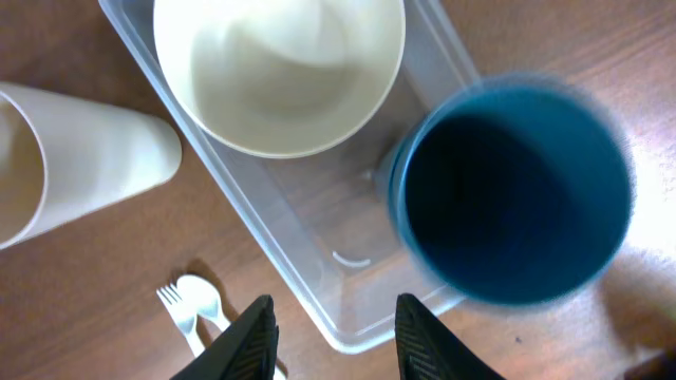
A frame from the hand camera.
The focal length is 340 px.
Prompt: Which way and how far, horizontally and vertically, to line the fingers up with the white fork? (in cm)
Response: 16.4 cm left / 19.8 cm down

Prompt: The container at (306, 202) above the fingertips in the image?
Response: yep

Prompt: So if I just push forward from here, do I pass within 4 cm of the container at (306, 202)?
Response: nope

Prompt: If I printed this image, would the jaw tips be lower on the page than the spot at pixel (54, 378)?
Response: nope

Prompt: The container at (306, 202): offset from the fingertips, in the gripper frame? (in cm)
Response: 3.2 cm left / 8.8 cm down / 23.0 cm forward

